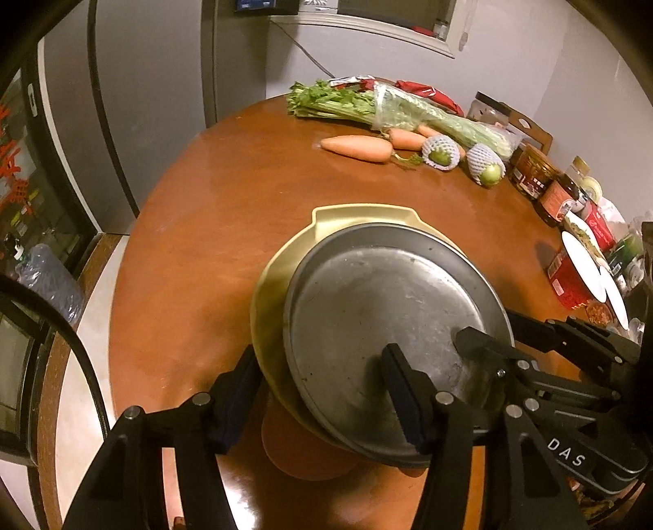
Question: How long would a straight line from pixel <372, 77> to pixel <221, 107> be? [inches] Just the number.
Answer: 21.6

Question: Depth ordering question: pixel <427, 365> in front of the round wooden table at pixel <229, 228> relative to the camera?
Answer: Yep.

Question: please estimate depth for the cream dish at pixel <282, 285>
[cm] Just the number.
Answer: 12.1

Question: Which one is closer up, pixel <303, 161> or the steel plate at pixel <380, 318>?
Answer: steel plate at pixel <380, 318>

